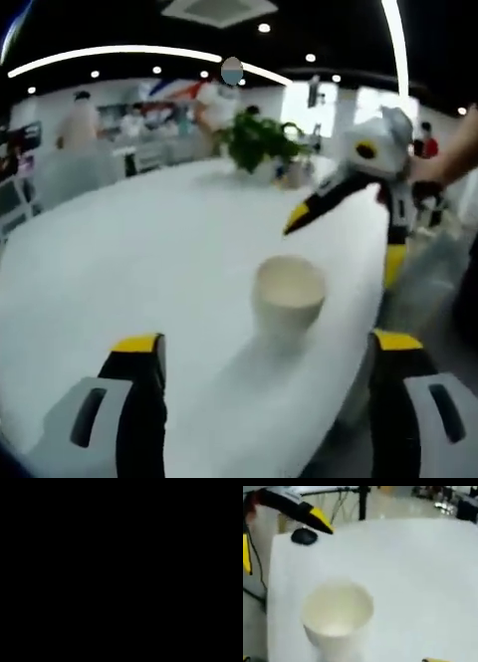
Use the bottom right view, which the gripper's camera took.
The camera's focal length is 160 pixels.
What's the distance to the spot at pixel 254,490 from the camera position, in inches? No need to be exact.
7
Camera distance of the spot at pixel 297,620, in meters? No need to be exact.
0.26
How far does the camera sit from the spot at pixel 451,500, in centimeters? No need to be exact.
420
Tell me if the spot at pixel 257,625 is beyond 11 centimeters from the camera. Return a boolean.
true
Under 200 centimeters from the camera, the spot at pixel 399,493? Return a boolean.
false
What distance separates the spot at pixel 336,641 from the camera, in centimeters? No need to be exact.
13
